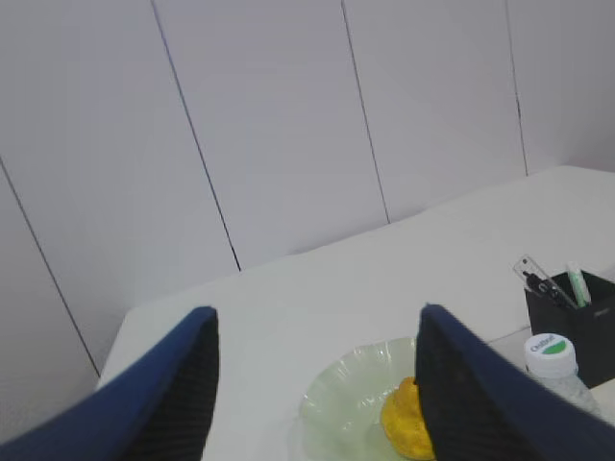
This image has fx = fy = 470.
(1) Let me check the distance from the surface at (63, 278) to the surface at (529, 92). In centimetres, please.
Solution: 121.1
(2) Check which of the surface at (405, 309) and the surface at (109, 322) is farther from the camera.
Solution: surface at (109, 322)
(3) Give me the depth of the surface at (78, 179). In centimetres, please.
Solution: 104.5
